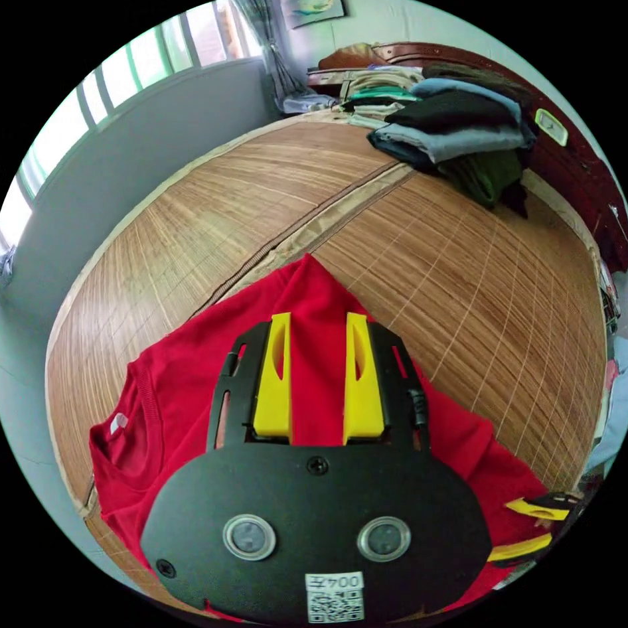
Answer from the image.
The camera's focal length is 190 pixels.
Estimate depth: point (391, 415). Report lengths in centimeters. 6.4 cm
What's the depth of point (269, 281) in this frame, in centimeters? 20.0 cm
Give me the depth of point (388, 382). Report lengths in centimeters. 7.7 cm
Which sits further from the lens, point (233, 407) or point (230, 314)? point (230, 314)
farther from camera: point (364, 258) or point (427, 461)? point (364, 258)
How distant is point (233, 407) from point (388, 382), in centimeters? 6.7 cm
